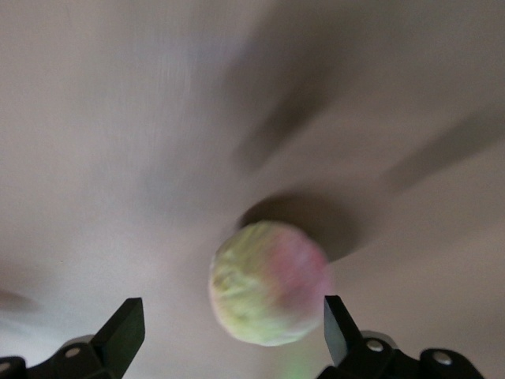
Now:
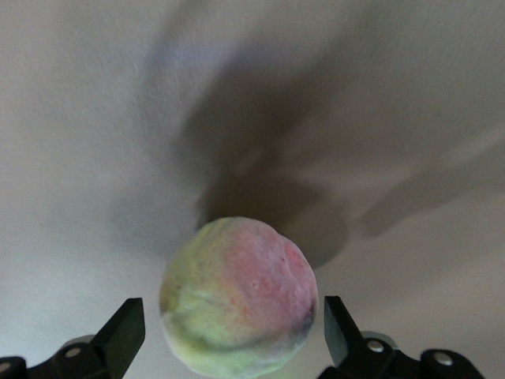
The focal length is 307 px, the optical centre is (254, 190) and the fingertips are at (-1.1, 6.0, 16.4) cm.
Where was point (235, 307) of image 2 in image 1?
[273, 294]
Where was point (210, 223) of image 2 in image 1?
[255, 223]
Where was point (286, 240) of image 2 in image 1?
[314, 244]
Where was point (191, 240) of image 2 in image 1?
[240, 235]
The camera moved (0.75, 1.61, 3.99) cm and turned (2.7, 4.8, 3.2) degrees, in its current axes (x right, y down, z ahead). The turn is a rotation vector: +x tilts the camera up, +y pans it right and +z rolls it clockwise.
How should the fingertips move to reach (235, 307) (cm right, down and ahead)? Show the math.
Match in image 1: (273, 294)
Lens distortion: small
Without the rotation = (273, 294) rotated by (-2.7, -4.8, -3.2) degrees = (254, 310)
Parallax in x = 254 - 235 = 19 px
Pixels from centre = 254 - 254 = 0 px
Depth = (focal length * move right - pixels from centre * move ahead) / parallax = (307 * 0.75 - 0 * 3.99) / 19 = (230.25 - 0) / 19 = 230.25 / 19 = 12.1 cm
Right of the camera = (x - centre x) * depth / focal length = (235 - 254) * 12.1 / 307 = -0.7 cm
Down from the camera = (y - centre y) * depth / focal length = (307 - 190) * 12.1 / 307 = 4.6 cm
From the fingertips = (right, down, depth) - fingertips = (-0.7, 4.6, 12.1) - (-1.1, 6.0, 16.4) = (0.4, -1.4, -4.3) cm
Would closing now pinch that exact spot? no
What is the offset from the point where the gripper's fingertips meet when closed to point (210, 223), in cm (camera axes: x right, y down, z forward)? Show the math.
Match in image 1: (255, 223)
Lens distortion: small
Without the rotation = (255, 223) rotated by (-2.7, -4.8, -3.2) degrees = (231, 238)
Parallax in x = 231 - 210 = 21 px
Pixels from centre = 231 - 254 = -23 px
Depth = (focal length * move right - pixels from centre * move ahead) / parallax = (307 * 0.75 - (-23) * 3.99) / 21 = (230.25 - (-91.77)) / 21 = 322.02 / 21 = 15.3 cm
Right of the camera = (x - centre x) * depth / focal length = (210 - 254) * 15.3 / 307 = -2.2 cm
Down from the camera = (y - centre y) * depth / focal length = (223 - 190) * 15.3 / 307 = 1.6 cm
From the fingertips = (right, down, depth) - fingertips = (-2.2, 1.6, 15.3) - (-1.1, 6.0, 16.4) = (-1.1, -4.4, -1.1) cm
Would closing now pinch that exact spot? no
